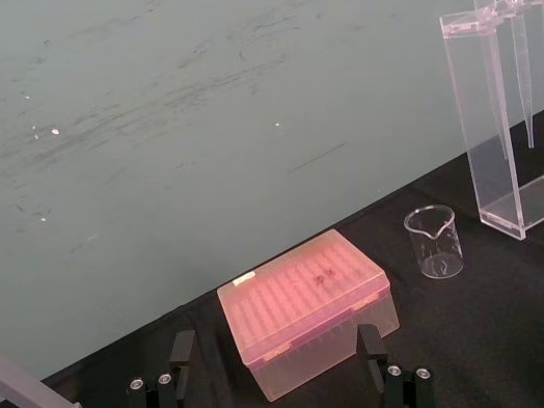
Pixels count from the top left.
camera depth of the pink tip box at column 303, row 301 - 311 millimeters
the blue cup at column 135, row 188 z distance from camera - not in this picture
